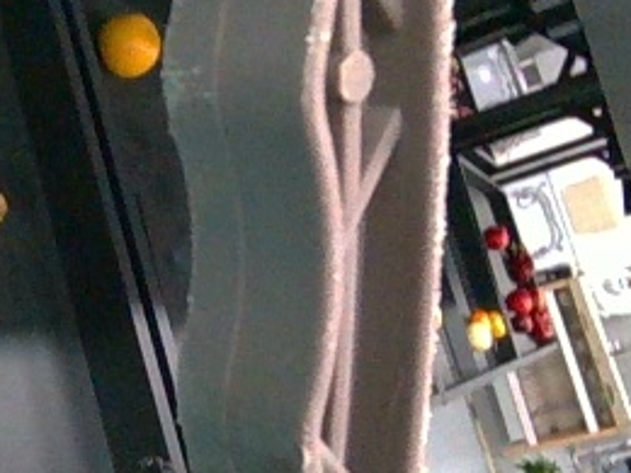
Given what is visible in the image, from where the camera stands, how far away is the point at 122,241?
3.331 feet

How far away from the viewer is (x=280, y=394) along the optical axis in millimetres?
64

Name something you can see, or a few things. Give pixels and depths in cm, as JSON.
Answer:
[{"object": "grey basket handle", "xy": [285, 229], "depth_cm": 6.5}]

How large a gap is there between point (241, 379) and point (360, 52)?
0.023 meters

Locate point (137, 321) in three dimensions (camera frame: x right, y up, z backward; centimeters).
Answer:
(-18.5, -8.8, -99.1)

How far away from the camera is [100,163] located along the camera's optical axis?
1022 mm

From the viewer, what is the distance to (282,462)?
64 millimetres

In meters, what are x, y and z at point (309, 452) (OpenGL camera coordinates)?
(0.000, -0.014, -0.064)

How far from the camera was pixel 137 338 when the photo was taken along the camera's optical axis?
0.987 m

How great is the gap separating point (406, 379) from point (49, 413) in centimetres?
87.4

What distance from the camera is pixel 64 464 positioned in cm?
88.5

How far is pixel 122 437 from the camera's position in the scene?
978mm

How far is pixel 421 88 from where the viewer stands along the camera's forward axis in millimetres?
70
